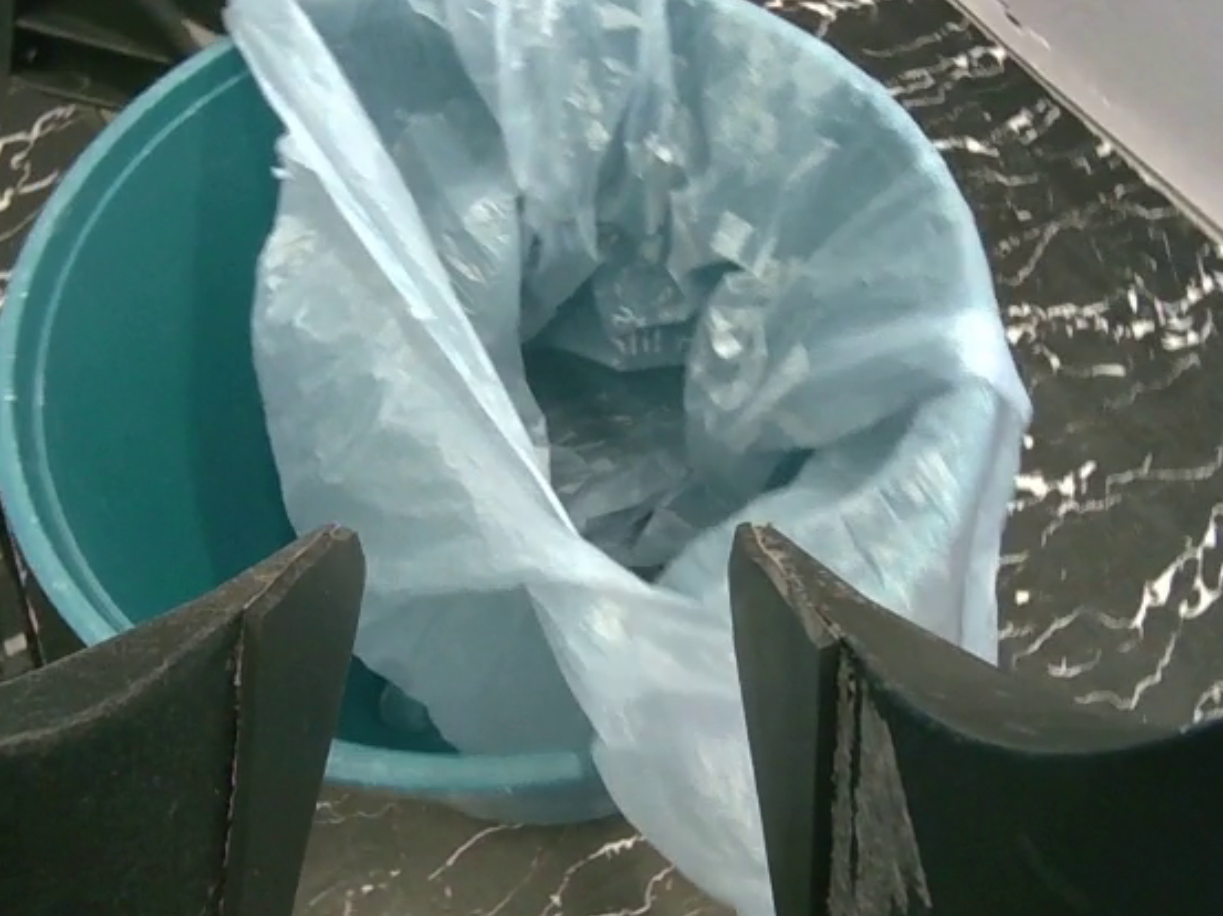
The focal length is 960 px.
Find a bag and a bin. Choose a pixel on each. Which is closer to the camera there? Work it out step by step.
Bag: pixel (624, 313), depth ≈ 36.0 cm
Bin: pixel (105, 379), depth ≈ 26.4 cm
Compare the depths: 26.4 < 36.0
Closer: bin
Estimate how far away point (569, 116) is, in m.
0.294
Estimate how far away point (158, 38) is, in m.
0.333
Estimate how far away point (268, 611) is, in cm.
10.7
